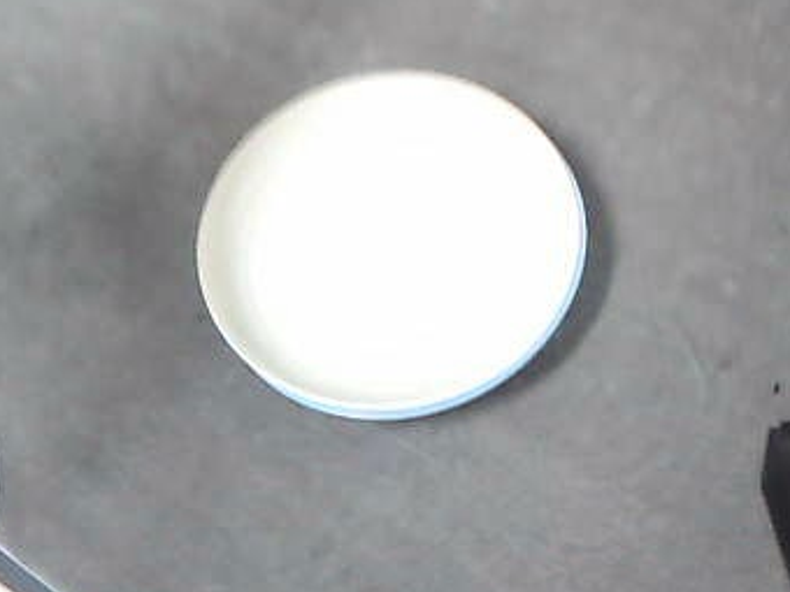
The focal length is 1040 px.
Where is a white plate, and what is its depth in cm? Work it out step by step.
Location: (393, 240)
Edge pixels: (259, 375), (522, 112)
Span in the image = sqrt((522 - 259)^2 + (375 - 112)^2) = 372 px
Real span: about 20.0 cm
Distance = focal length * real span / span in the image = 1040 * 20.0 / 372 = 55.9 cm
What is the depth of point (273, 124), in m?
0.609
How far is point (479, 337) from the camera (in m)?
0.524
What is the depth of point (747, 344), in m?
0.502
